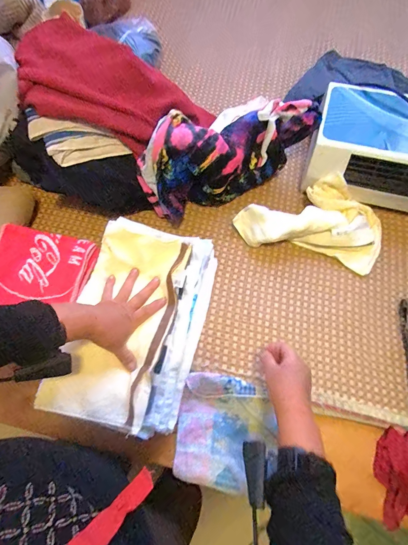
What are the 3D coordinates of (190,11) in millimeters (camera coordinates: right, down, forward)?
(-47, -923, 1088)

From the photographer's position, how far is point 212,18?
1.101 metres

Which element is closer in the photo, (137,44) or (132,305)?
(132,305)

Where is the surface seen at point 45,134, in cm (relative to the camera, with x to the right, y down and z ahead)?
(-29.9, -25.9, 57.8)

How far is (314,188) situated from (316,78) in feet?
1.175

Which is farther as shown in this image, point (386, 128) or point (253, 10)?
point (253, 10)

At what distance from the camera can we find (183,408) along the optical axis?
21.00 inches

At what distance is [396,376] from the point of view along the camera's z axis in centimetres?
54.9

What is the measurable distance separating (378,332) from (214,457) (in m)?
0.374

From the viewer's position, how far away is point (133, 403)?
47.2 centimetres

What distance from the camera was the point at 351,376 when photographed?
54.5cm

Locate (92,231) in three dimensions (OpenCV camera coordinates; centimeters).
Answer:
(-24.6, -8.9, 67.5)

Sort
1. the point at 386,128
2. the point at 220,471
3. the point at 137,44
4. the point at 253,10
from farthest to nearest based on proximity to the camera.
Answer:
the point at 253,10
the point at 137,44
the point at 386,128
the point at 220,471

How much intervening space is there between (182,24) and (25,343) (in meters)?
1.221

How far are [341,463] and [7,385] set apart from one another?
0.588 metres

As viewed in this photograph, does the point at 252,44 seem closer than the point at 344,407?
No

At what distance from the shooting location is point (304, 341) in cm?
57.0

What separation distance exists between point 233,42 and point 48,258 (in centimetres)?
107.2

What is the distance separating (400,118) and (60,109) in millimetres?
664

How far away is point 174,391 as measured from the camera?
515mm

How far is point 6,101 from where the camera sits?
1.953 feet

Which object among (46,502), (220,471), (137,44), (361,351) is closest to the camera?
(46,502)

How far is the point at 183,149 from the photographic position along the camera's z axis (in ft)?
1.817
